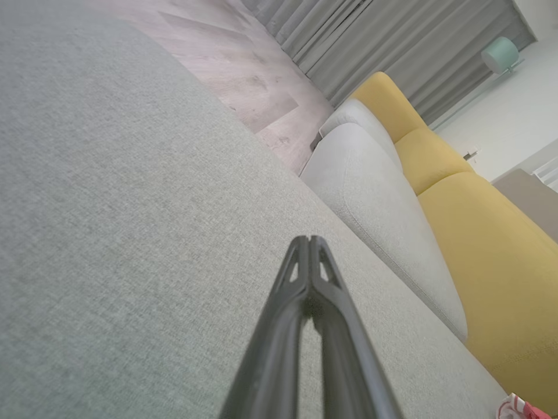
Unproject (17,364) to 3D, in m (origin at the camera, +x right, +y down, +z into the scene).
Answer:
(-0.097, 0.058, 0.107)

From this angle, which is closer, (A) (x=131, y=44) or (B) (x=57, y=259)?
(B) (x=57, y=259)

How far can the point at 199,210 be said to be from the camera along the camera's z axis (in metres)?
0.215

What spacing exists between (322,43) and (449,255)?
9.937 feet

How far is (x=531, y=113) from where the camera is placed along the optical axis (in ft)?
6.107

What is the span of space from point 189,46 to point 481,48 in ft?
10.404

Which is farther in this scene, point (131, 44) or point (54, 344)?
point (131, 44)

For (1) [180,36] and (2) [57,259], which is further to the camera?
(1) [180,36]

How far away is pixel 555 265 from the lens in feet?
2.371

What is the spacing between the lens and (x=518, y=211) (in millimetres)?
1032

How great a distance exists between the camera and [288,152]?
1508 mm

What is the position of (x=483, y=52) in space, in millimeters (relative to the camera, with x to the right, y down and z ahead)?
(1968, -1530, 2569)

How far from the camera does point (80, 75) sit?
0.227 meters

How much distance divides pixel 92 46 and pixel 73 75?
2.44 inches

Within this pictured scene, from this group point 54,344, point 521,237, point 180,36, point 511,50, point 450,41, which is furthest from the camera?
point 450,41

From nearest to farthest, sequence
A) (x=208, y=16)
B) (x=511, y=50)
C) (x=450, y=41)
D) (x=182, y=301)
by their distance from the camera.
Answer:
(x=182, y=301), (x=208, y=16), (x=511, y=50), (x=450, y=41)

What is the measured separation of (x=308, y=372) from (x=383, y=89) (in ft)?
9.224

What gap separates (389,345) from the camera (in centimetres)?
27.4

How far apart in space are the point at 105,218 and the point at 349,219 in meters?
0.506

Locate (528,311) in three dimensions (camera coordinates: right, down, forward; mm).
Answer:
(663, 272, 670)

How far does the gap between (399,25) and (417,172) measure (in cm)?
216.2

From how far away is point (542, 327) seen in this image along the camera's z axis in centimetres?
62.1

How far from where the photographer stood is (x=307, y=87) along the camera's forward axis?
9.866ft
